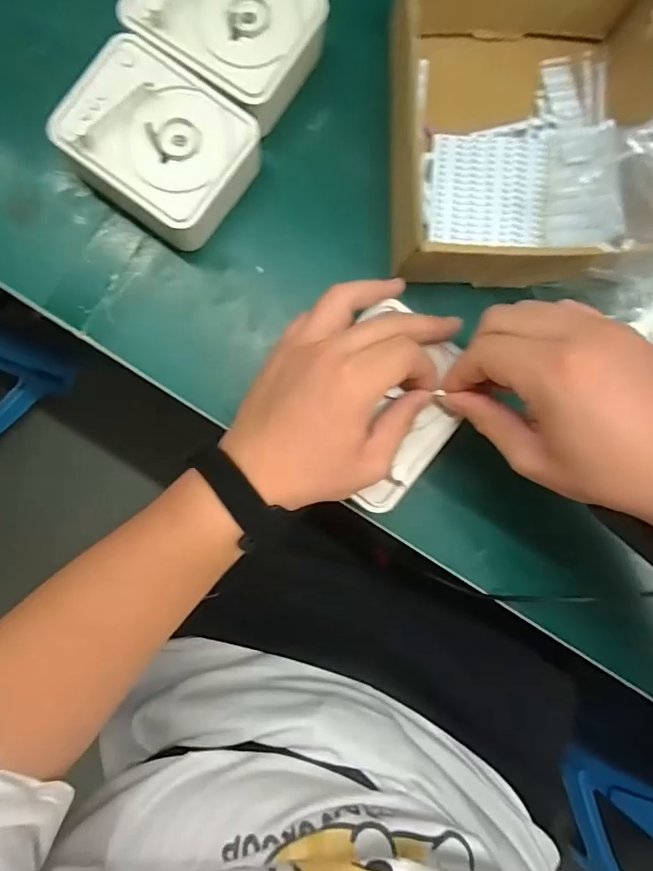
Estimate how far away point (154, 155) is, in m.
0.345
